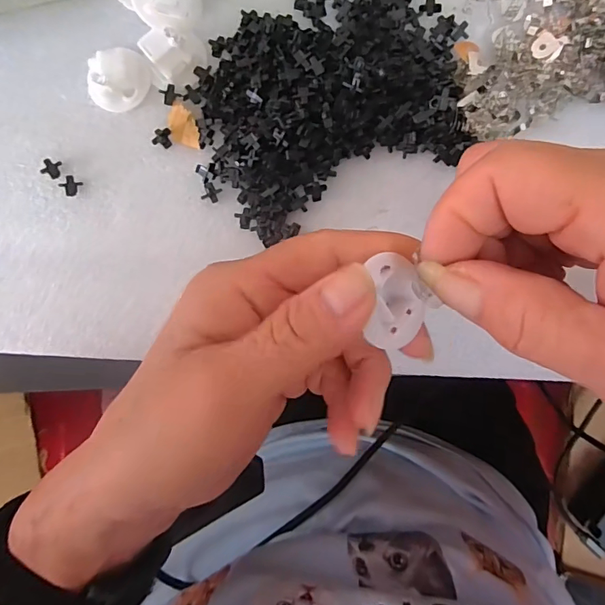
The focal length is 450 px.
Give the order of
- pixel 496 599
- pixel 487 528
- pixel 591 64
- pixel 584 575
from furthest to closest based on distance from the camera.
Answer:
pixel 584 575 > pixel 487 528 > pixel 496 599 > pixel 591 64

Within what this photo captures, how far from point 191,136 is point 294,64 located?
0.063 m

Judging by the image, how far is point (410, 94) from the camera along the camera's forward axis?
20.0cm

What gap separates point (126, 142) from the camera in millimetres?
228

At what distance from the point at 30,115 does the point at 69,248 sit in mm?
73

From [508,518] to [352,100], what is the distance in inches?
12.47

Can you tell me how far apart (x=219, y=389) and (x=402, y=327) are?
6.6 cm

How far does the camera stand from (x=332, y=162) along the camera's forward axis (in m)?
0.214

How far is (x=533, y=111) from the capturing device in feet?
0.661

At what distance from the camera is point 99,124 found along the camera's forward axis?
0.752ft

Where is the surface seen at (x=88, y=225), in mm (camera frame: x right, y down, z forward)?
(-109, -42, 234)

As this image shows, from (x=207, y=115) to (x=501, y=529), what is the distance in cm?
33.2

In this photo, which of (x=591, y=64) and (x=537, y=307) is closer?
(x=537, y=307)

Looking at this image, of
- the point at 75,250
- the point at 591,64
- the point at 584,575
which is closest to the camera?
the point at 591,64

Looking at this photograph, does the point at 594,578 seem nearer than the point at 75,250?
No

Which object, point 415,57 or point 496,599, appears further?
point 496,599

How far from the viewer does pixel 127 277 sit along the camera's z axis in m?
0.234

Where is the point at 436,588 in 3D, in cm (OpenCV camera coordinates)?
(7.6, 15.4, 26.3)

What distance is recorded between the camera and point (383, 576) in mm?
266

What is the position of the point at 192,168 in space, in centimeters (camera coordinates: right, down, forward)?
(-5.5, -7.0, 22.4)

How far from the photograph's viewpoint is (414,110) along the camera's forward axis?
0.662 ft

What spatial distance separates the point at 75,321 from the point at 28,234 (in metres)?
0.052

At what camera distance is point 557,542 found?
493mm
